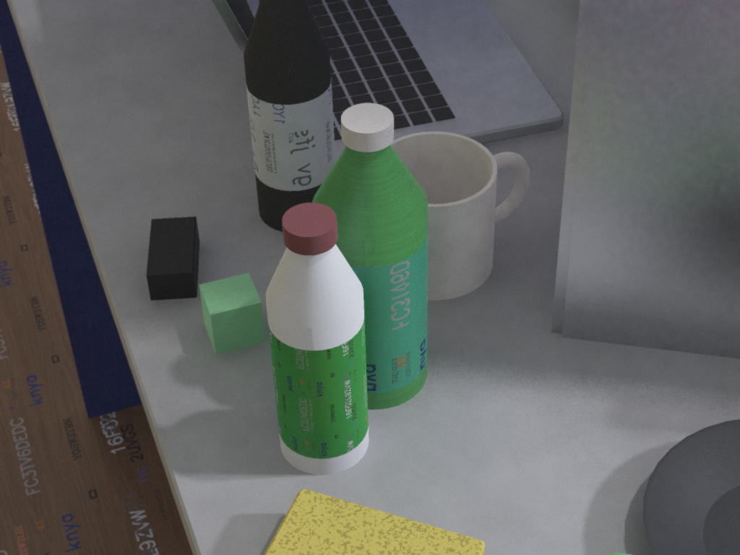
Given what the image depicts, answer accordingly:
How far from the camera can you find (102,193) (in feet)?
3.495

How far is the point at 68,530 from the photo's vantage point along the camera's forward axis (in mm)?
1784

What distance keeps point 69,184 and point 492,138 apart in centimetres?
34.3

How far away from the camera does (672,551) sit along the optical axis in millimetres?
778

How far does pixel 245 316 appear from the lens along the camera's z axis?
0.914 metres

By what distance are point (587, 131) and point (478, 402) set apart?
0.192 metres

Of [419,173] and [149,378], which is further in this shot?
[419,173]

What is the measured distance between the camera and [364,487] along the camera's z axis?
838 millimetres

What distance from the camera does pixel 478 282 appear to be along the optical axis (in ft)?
3.181

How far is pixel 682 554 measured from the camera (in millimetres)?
779

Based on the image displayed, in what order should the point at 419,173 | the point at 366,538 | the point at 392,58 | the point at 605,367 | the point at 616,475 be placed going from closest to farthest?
1. the point at 366,538
2. the point at 616,475
3. the point at 605,367
4. the point at 419,173
5. the point at 392,58

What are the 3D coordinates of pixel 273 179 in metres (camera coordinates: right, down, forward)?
(-0.070, -0.071, 0.994)

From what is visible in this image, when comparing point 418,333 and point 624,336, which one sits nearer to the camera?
point 418,333

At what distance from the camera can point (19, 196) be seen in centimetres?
232.0

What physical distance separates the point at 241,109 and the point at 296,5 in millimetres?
242

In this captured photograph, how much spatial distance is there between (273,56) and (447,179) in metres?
0.160

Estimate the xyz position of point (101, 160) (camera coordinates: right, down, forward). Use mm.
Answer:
(-215, -93, 1097)
